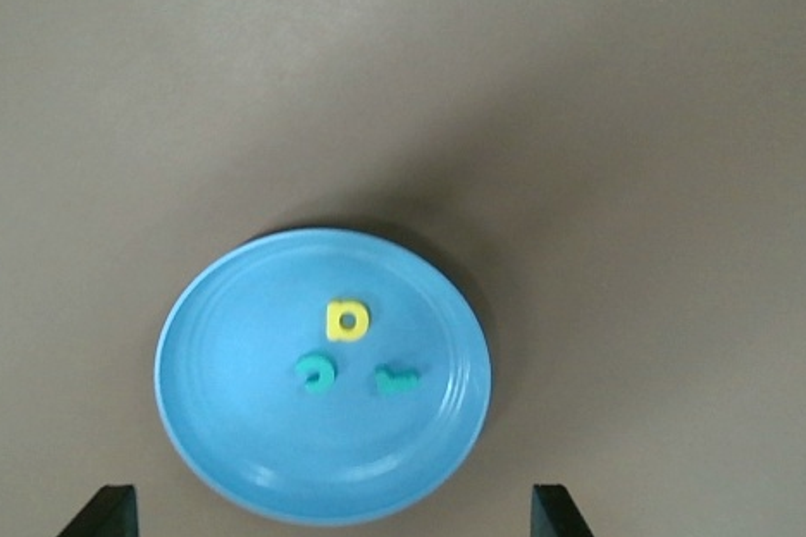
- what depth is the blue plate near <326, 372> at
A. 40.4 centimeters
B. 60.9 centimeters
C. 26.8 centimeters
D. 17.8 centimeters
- A.
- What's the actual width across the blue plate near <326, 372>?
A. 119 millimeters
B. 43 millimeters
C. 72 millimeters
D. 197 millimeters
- D.
